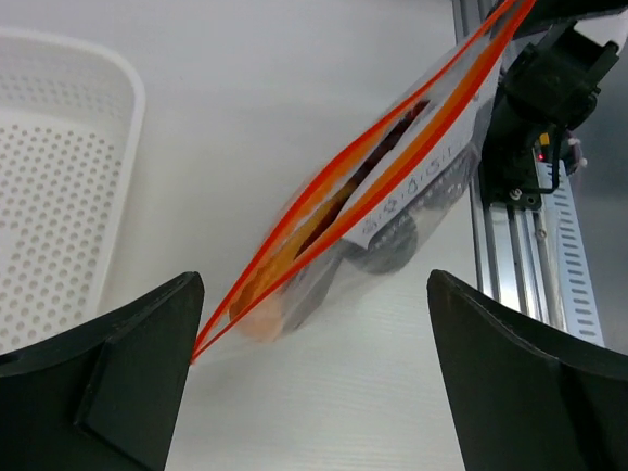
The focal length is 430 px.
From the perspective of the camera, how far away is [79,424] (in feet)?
0.24

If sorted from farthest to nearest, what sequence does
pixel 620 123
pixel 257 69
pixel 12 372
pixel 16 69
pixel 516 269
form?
pixel 620 123
pixel 257 69
pixel 516 269
pixel 16 69
pixel 12 372

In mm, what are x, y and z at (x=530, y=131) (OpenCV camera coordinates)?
(237, -114, 461)

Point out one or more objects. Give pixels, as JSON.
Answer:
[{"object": "glossy orange-red zip strip", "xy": [392, 147]}, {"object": "zip-top bag", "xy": [413, 185]}]

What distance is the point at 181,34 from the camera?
0.51m

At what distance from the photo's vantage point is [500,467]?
92mm

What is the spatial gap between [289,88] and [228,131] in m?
0.10

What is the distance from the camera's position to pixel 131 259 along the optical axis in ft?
1.26

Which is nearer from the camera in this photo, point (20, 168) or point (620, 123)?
point (20, 168)

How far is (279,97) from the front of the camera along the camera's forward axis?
494 millimetres

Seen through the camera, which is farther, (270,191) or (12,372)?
(270,191)

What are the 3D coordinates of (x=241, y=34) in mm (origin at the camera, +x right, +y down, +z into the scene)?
(-92, -254, 527)

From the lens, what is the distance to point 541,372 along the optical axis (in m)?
0.07

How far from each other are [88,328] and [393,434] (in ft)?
1.08

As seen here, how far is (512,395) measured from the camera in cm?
8.6

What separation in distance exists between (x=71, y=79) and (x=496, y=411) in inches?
17.63

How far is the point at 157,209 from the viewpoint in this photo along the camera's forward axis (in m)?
0.41

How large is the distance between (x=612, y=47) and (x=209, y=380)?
0.47m
